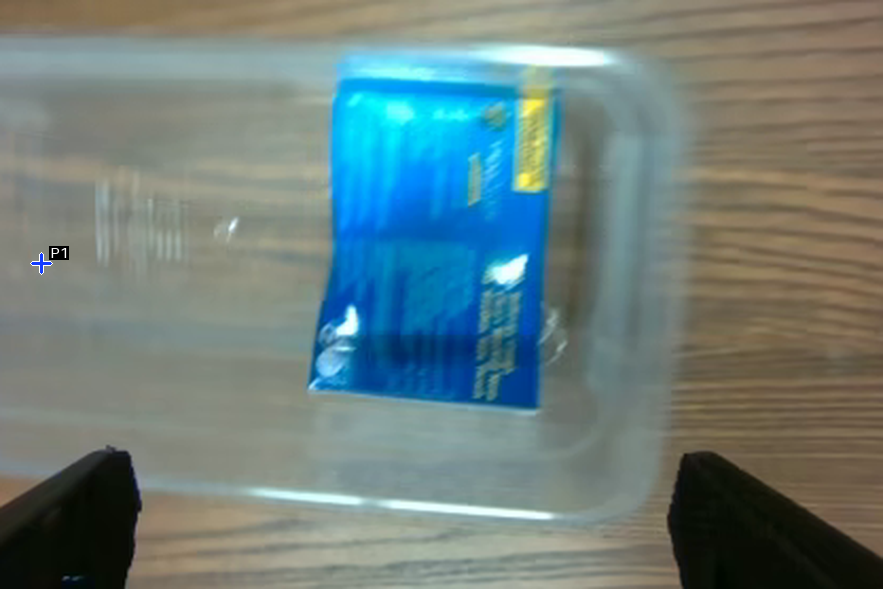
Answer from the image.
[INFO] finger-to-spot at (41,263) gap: 0.270 meters
